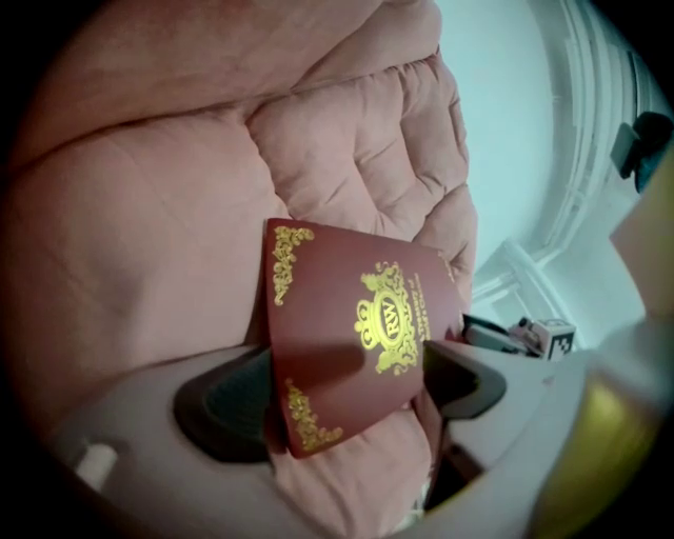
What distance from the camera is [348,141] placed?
0.18 meters

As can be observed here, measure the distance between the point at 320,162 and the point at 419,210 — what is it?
10.82 inches

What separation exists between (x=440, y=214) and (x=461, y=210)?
0.276 ft

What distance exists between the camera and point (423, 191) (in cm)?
33.6

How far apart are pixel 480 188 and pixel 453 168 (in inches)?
47.94

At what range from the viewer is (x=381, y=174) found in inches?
10.22

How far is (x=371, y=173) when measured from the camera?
252mm

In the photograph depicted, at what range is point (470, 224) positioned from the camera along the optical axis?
0.38 metres

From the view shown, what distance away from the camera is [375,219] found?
0.29 metres

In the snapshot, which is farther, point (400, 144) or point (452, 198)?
point (452, 198)

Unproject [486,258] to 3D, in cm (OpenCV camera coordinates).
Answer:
(193.4, -14.4, 168.2)

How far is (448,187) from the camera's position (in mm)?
364

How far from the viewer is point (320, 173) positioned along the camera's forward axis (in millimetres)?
168

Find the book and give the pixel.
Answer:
[357, 347]

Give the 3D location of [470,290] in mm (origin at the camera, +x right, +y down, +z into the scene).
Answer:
(318, 51, 326)

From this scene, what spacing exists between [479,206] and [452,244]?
1.36m

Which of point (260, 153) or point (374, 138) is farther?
point (374, 138)

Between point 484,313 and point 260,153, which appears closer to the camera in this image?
point 260,153
